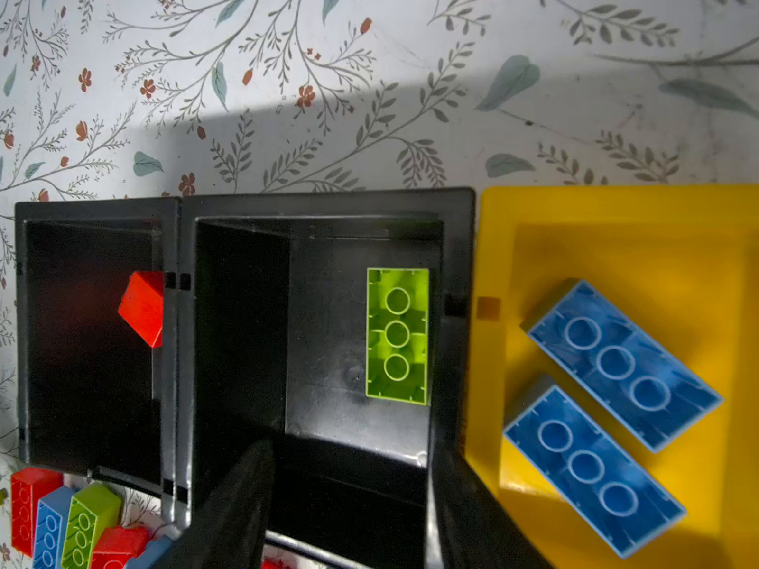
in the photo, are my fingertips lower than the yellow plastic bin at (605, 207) Yep.
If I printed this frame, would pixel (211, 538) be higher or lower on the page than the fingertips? Pixel (211, 538) is lower in the frame.
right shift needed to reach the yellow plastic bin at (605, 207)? Yep.
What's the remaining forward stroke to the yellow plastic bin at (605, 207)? Along the gripper's pointing direction, the yellow plastic bin at (605, 207) lies ahead of the fingertips by 2.6 cm.
